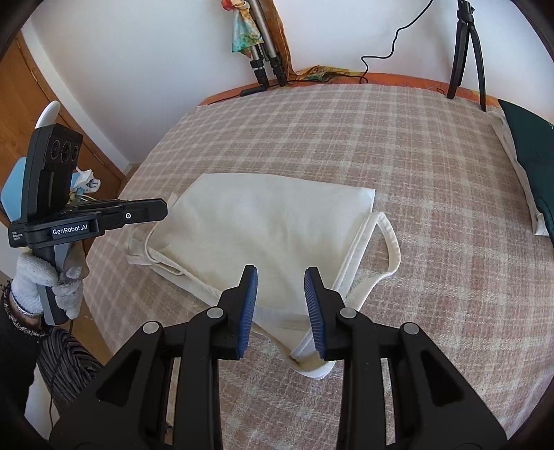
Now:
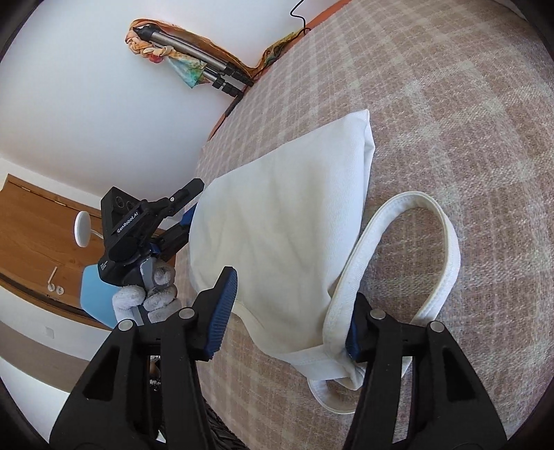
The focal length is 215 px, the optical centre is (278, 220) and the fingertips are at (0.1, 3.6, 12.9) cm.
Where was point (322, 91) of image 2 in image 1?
[359, 153]
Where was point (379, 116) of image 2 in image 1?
[396, 208]
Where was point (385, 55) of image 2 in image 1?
[421, 164]
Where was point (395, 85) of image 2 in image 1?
[417, 194]
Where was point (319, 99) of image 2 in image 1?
[354, 157]
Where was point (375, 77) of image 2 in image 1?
[406, 176]
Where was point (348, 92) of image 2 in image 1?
[381, 171]
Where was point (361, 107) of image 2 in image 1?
[386, 192]
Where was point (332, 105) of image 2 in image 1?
[364, 171]
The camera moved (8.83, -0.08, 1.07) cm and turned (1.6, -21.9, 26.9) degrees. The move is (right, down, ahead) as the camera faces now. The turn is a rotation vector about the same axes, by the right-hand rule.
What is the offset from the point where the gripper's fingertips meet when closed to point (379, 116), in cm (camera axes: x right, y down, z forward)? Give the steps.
In image 1: (396, 208)
Lens distortion: large, but it has little effect on this depth
With the camera's turn undone = (396, 208) rotated by (-1.6, 21.9, -26.9) degrees = (508, 117)
Disparity in x = 508 - 379 = 129 px
Pixels from centre = 508 - 278 = 230 px
Depth = (focal length * move right - pixels from centre * move ahead) / disparity = (215 * 8.83 - 230 * 1.07) / 129 = (1898.45 - 246.1) / 129 = 1652.35 / 129 = 12.8 cm
Right of the camera ≈ 7.2 cm
Down from the camera ≈ -7.4 cm
From the fingertips = (right, down, depth) - fingertips = (7.2, -7.4, 12.8) - (0.1, 3.6, 12.9) = (7.1, -11.0, -0.1) cm
Between the fingers? no
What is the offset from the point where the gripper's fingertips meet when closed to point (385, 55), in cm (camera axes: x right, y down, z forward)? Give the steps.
In image 1: (421, 164)
Lens distortion: large, but it has little effect on this depth
With the camera's turn undone = (421, 164) rotated by (-1.6, 21.9, -26.9) degrees = (515, 45)
Disparity in x = 515 - 385 = 130 px
Pixels from centre = 515 - 278 = 237 px
Depth = (focal length * move right - pixels from centre * move ahead) / disparity = (215 * 8.83 - 237 * 1.07) / 130 = (1898.45 - 253.59) / 130 = 1644.86 / 130 = 12.7 cm
Right of the camera ≈ 9.3 cm
Down from the camera ≈ -14.3 cm
From the fingertips = (right, down, depth) - fingertips = (9.3, -14.3, 12.7) - (0.1, 3.6, 12.9) = (9.2, -17.9, -0.2) cm
Between the fingers? no
